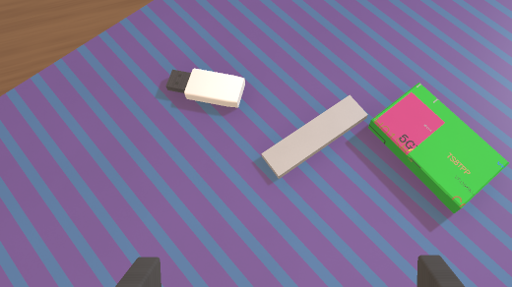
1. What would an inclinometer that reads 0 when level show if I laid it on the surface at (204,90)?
approx. 2°
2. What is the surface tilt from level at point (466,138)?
approx. 0°
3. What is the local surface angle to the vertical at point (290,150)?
approx. 90°
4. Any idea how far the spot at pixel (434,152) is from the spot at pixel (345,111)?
approx. 5.2 centimeters
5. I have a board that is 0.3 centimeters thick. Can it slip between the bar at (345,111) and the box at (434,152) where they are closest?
yes
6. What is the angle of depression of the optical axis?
approx. 66°
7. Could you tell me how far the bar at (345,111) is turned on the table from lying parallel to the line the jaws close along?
approx. 36°
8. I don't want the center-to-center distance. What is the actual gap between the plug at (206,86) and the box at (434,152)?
approx. 7.4 centimeters
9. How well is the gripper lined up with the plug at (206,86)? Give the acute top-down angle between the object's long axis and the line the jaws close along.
approx. 12°
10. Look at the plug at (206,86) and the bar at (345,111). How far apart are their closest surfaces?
approx. 3.2 centimeters
